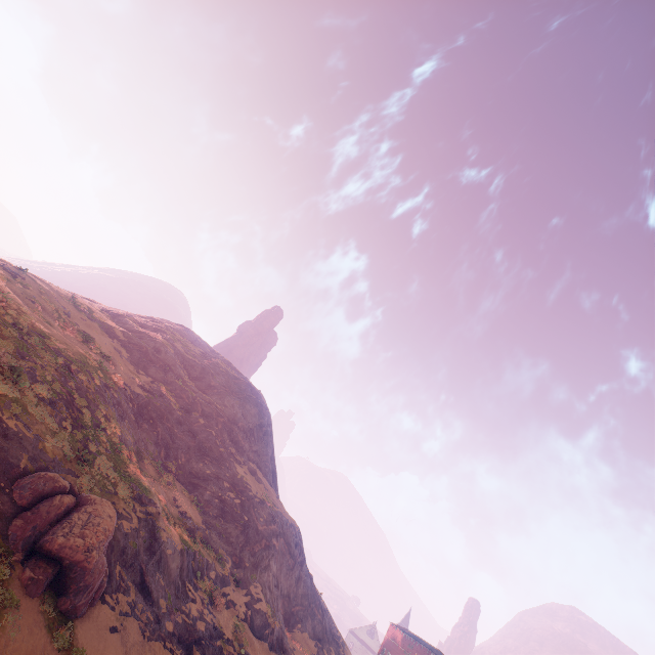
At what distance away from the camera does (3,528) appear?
1207 cm

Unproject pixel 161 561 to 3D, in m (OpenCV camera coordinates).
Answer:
(-9.55, 13.42, 18.80)

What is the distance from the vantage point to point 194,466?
106 feet

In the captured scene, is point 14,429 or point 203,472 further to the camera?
point 203,472

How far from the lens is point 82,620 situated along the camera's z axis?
12820 millimetres

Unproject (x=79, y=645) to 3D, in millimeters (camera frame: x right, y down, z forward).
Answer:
(-9117, 11674, 12031)

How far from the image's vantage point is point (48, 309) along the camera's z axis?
26.8 metres

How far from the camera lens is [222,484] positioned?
33406 mm

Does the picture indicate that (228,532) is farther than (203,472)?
No

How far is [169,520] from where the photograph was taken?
2252 cm

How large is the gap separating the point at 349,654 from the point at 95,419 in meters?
42.4

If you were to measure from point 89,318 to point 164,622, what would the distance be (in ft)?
95.7

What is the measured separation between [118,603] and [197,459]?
18777mm

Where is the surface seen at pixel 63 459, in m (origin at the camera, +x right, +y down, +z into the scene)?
(-13.25, 6.61, 16.47)

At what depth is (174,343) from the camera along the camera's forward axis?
157 ft

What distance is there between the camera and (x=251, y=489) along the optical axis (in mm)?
36844

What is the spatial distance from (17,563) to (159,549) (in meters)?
8.50

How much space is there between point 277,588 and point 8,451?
27838mm

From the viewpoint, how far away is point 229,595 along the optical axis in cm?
2391

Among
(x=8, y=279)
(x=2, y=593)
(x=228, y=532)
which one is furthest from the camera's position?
(x=228, y=532)

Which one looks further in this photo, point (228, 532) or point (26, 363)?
point (228, 532)

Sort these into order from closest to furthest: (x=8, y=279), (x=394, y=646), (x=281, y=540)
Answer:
(x=8, y=279)
(x=281, y=540)
(x=394, y=646)

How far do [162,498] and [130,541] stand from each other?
6.60 m
